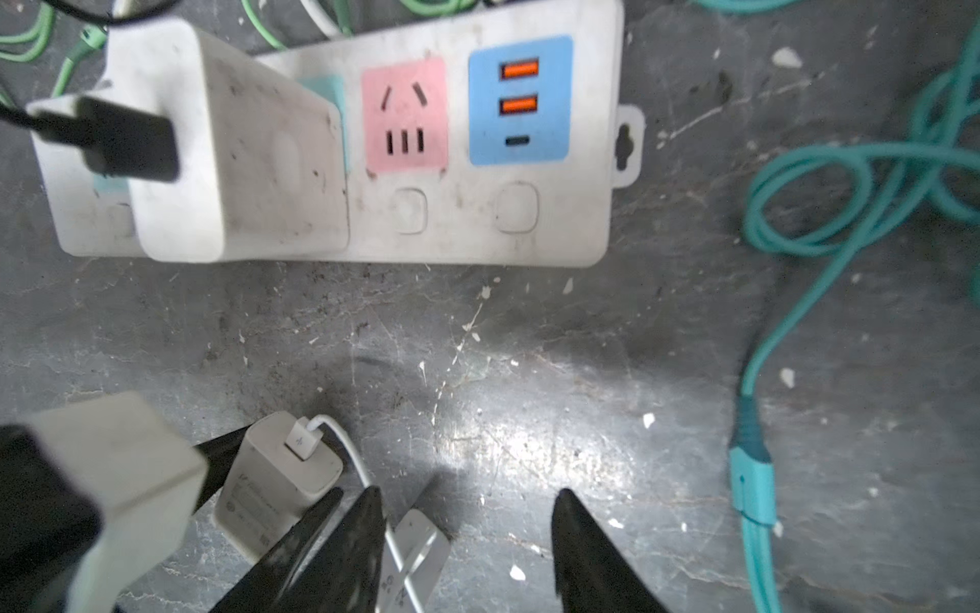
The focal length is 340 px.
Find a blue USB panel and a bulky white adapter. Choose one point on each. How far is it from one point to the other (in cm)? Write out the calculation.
Blue USB panel: at (519, 100), depth ≈ 11.4 cm
Bulky white adapter: at (238, 154), depth ≈ 9.1 cm
Gap across the image ≈ 8.2 cm
Depth gap = 11.4 − 9.1 = 2.3 cm
Total distance = √(gap across the image² + depth gap²) = √(8.2² + 2.3²) = 8.5 cm
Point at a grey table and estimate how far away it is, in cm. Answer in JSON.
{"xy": [531, 371], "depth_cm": 15.6}
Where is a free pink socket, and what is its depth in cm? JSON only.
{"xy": [406, 114], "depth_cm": 12.5}
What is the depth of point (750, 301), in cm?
12.8
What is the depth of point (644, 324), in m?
0.14
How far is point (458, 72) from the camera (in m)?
0.12
